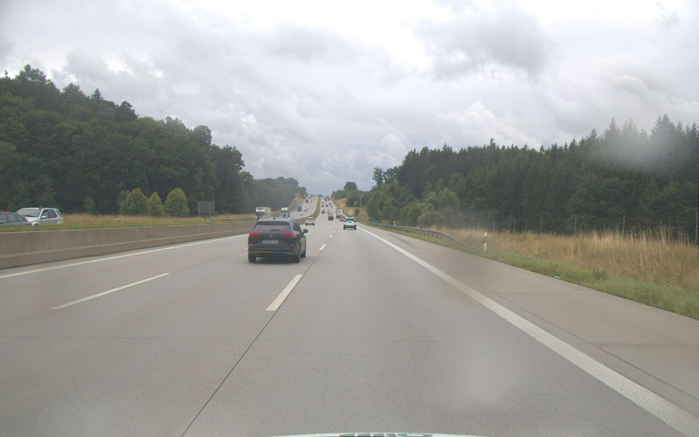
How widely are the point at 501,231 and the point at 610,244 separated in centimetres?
1867

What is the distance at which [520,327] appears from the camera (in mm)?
8334

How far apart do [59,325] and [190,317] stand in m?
1.78

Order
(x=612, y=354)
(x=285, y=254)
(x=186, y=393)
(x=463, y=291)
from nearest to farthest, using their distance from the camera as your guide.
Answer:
(x=186, y=393), (x=612, y=354), (x=463, y=291), (x=285, y=254)

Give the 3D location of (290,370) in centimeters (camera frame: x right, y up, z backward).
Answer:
(-64, -148, -588)

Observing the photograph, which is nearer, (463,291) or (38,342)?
(38,342)

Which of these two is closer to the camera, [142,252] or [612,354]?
[612,354]

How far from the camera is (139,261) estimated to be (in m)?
19.6

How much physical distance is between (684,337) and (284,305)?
615 cm

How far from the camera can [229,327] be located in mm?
8126

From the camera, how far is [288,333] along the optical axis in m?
7.80

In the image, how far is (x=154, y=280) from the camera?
1403 cm

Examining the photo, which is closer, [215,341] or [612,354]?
[612,354]

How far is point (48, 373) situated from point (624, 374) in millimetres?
5734

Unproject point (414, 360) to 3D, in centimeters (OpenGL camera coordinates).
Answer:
(65, -152, -644)

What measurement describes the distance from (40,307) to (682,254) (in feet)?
58.8

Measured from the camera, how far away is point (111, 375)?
5.68 meters

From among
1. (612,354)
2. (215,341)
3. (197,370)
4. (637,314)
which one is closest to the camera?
(197,370)

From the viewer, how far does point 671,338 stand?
7761 millimetres

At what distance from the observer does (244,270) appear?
54.6 feet

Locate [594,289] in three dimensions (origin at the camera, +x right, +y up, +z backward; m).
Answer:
(5.31, -1.57, -13.05)

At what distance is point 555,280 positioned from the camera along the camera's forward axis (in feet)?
48.4

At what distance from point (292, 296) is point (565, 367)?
637 cm
